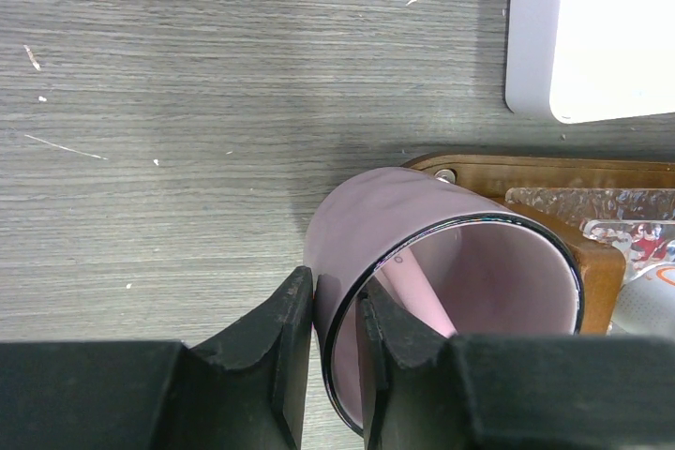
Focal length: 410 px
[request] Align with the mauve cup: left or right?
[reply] right
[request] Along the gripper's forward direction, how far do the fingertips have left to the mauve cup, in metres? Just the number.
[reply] 0.01
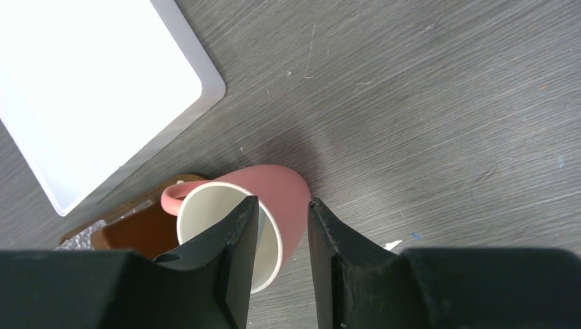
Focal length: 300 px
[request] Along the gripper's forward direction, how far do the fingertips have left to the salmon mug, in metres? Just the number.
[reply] 0.05
